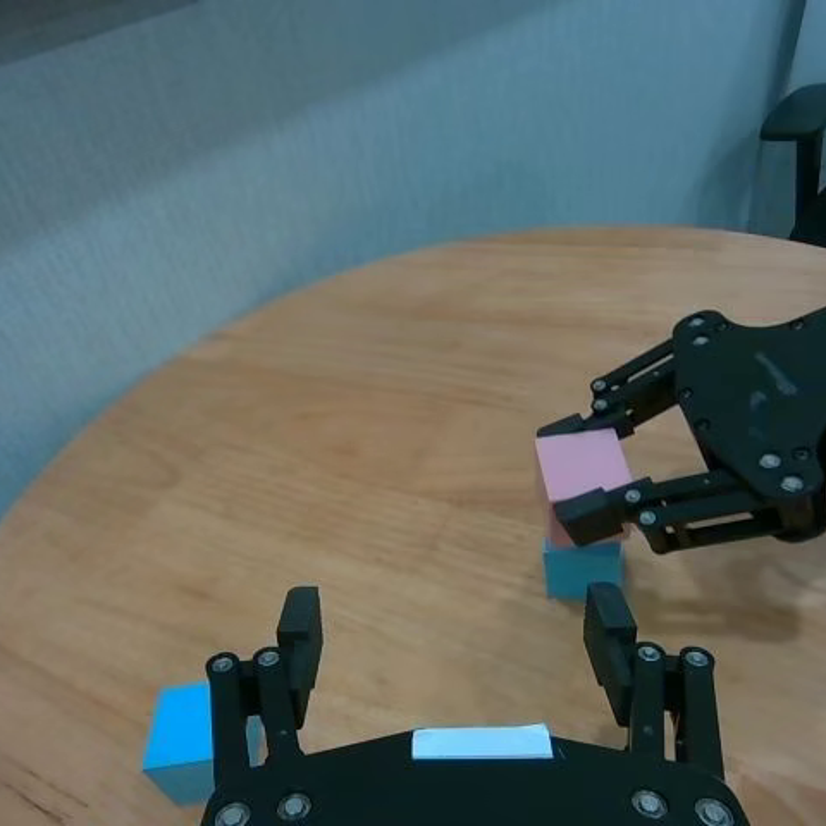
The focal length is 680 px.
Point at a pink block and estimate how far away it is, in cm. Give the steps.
Location: (577, 463)
Endpoints: (543, 492), (630, 480)
Span in pixels = √((630 - 543)² + (492 - 480)²) = 88 px
Real span ≈ 3.0 cm
Distance from the camera = focal length × real span / span in pixels = 680 × 3.0 / 88 = 23.2 cm
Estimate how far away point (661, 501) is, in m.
0.214
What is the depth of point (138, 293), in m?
0.477
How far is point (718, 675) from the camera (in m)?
0.245
